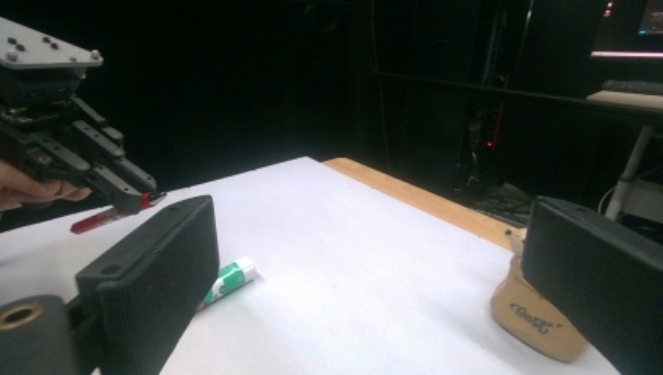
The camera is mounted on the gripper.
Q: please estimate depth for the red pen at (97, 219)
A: 29.8 cm
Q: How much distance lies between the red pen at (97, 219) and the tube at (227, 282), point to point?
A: 12.9 cm
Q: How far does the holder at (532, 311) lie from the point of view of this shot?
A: 27.6 cm
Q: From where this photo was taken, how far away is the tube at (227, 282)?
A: 33.7 cm
